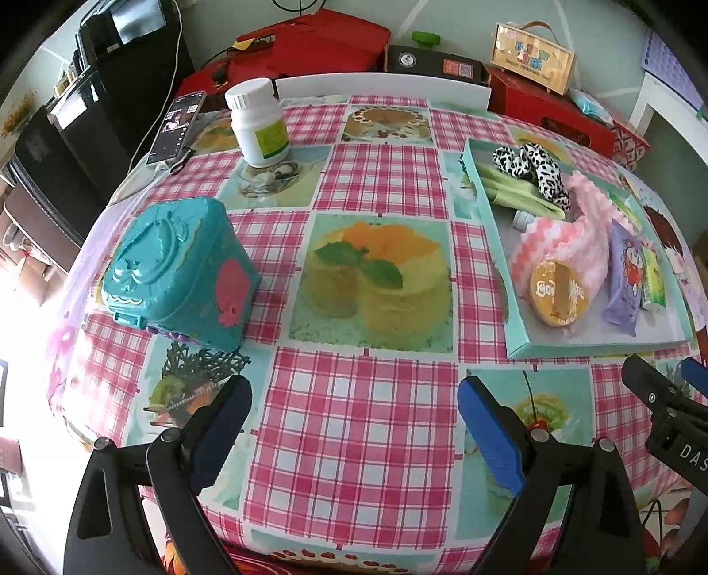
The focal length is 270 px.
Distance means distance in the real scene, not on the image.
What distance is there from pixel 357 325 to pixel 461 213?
14.1cm

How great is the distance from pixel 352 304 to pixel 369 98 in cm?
36.4

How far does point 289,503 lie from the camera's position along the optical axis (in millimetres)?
127

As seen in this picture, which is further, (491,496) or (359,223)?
(359,223)

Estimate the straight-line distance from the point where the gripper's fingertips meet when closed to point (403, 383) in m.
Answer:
0.048

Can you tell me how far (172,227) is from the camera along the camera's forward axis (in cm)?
12.1

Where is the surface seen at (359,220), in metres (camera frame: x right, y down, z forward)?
(0.005, -0.071, 0.222)

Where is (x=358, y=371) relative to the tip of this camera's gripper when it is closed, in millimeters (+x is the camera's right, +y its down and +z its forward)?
(4, 8, 38)

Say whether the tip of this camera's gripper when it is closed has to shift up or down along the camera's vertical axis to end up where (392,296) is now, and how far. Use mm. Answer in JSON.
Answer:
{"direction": "up", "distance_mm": 40}

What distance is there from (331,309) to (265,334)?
5.0cm

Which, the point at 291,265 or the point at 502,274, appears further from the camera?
the point at 291,265

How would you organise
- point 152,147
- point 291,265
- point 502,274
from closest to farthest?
1. point 502,274
2. point 291,265
3. point 152,147

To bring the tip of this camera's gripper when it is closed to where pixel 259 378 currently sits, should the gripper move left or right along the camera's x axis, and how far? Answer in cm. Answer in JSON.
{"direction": "left", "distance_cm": 6.2}

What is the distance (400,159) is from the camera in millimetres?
265

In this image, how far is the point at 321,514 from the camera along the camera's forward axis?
12.3cm

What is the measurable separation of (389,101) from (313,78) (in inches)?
6.64

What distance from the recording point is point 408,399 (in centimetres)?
15.8

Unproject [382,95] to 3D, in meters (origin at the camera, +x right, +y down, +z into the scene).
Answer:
(0.049, -0.341, 0.347)

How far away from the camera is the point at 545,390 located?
14.9 centimetres

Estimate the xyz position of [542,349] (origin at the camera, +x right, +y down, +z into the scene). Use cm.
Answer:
(11.9, 2.8, 13.9)

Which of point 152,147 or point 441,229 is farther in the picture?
point 152,147

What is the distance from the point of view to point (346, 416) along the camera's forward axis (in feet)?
0.510

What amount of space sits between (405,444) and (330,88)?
543mm

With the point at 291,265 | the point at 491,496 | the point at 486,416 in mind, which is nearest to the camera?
the point at 486,416

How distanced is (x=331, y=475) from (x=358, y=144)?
0.324 m

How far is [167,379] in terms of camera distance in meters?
0.170

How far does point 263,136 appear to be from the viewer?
0.235 metres
